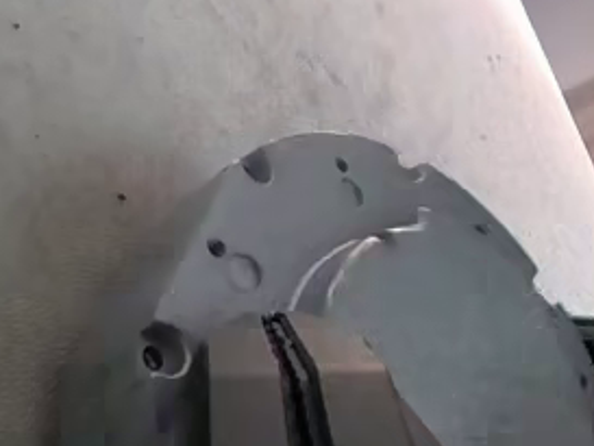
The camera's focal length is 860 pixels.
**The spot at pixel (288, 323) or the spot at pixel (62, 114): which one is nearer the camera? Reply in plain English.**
In the comparison between the spot at pixel (288, 323) and the spot at pixel (62, 114), the closer to the camera is the spot at pixel (288, 323).

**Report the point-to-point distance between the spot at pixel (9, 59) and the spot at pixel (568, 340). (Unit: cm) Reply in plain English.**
Straight-line distance, the spot at pixel (9, 59) to the spot at pixel (568, 340): 10.4 cm.

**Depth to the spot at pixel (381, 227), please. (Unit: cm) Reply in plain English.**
From the lens, the spot at pixel (381, 227) is about 13.6 cm away.

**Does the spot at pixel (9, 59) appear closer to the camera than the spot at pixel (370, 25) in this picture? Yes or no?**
yes

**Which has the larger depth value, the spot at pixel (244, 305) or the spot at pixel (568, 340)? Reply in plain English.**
Of the spot at pixel (244, 305) and the spot at pixel (568, 340), the more remote from the camera is the spot at pixel (568, 340).

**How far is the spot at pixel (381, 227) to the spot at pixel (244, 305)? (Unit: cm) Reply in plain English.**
Straight-line distance, the spot at pixel (381, 227) to the spot at pixel (244, 305): 3.2 cm.

